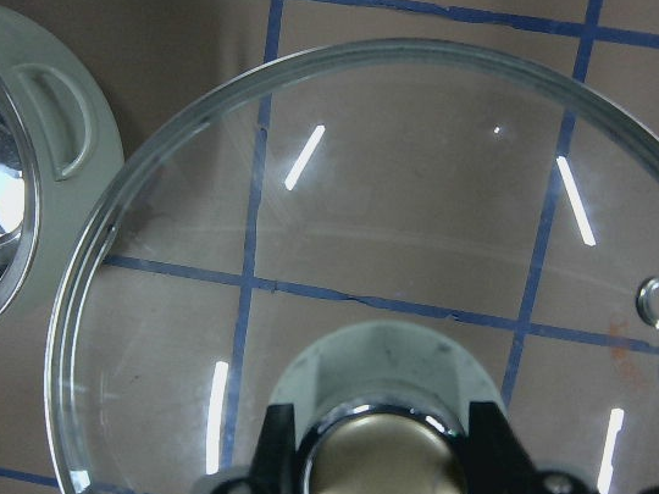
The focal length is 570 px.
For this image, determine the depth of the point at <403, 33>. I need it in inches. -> 16.9 inches
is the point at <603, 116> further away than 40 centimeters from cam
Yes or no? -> no
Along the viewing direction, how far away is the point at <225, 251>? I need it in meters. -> 0.465 meters
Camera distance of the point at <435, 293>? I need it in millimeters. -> 477 millimeters
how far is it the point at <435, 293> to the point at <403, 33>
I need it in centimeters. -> 21.1 centimeters
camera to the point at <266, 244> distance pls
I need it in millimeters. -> 463 millimeters
